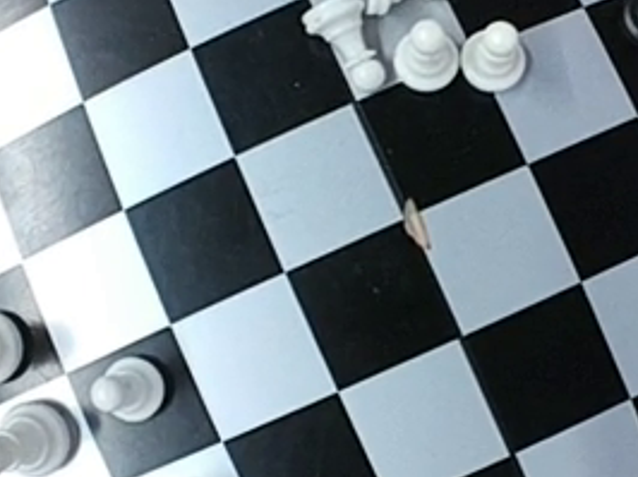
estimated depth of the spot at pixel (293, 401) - 19.7 cm
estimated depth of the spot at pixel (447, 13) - 20.2 cm
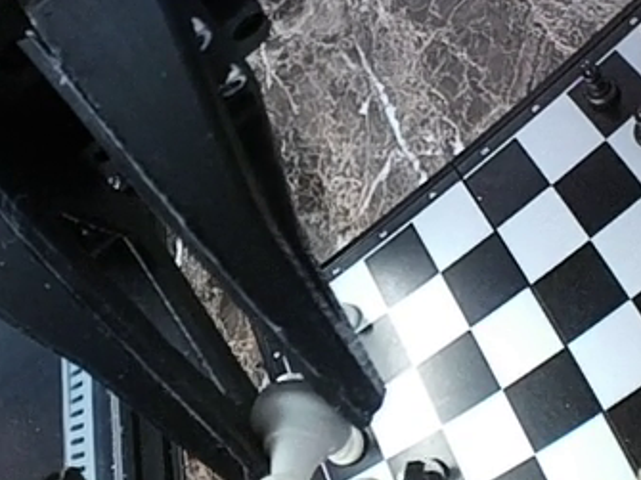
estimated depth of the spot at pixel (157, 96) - 8.3 cm
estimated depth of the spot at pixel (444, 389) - 28.3 cm
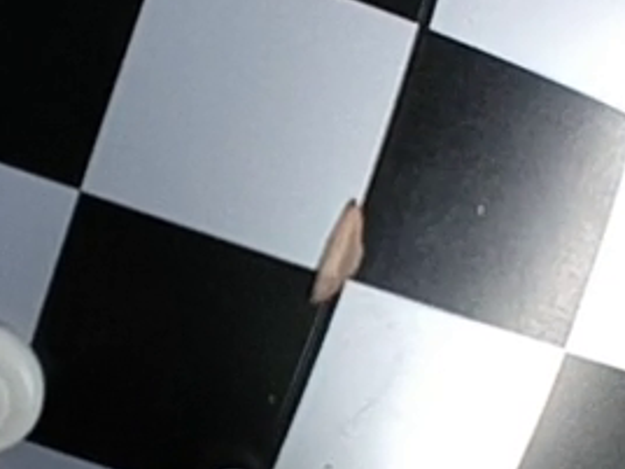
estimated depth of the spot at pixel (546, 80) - 9.7 cm
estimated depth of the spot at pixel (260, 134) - 9.2 cm
